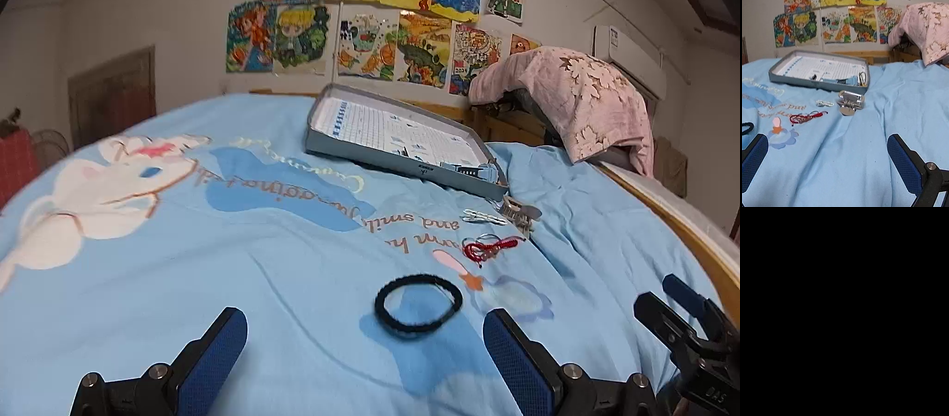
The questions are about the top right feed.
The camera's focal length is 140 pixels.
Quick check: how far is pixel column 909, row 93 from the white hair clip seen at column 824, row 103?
20.8 cm
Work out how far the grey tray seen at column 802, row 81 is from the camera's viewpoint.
44.0 cm
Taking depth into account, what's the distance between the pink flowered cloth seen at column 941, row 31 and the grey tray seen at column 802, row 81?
63.1 cm
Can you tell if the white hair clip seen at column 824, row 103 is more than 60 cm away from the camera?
nope
